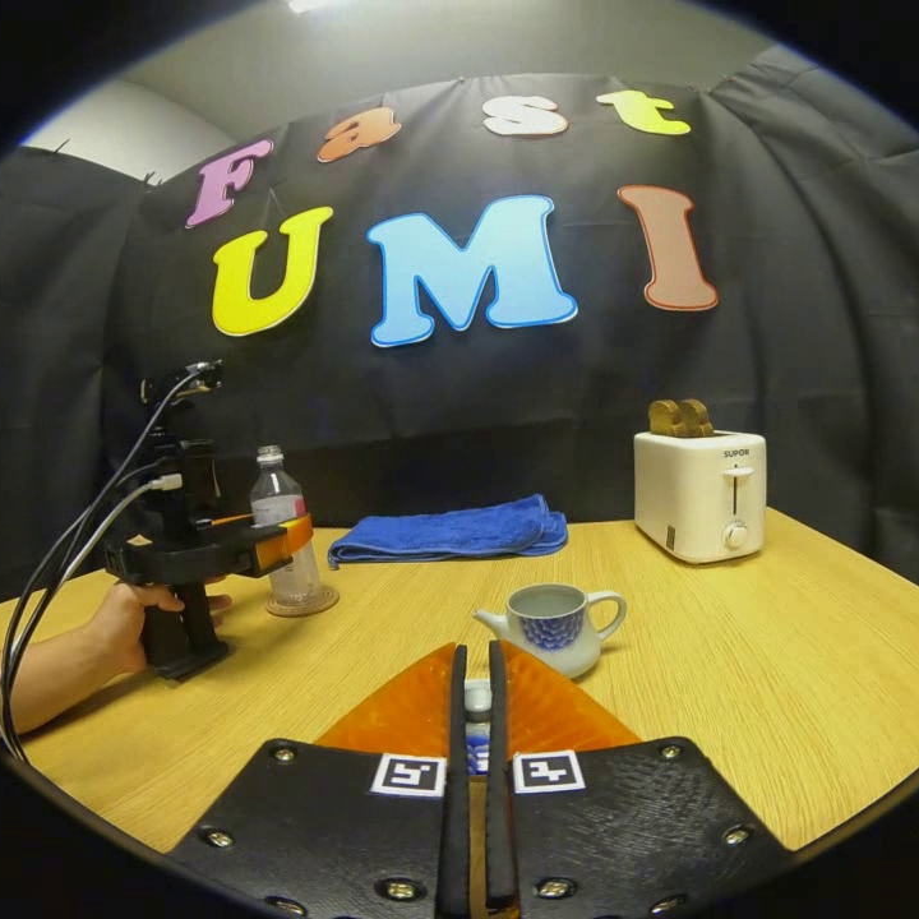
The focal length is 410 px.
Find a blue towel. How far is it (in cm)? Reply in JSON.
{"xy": [518, 527], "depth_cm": 52.8}
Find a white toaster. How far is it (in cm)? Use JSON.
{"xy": [701, 474], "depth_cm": 37.8}
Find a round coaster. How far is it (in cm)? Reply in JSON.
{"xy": [321, 601], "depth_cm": 38.4}
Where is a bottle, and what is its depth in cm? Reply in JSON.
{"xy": [275, 495], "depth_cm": 35.2}
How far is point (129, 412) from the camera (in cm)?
68.4
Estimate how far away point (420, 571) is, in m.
0.480
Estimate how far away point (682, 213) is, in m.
0.526
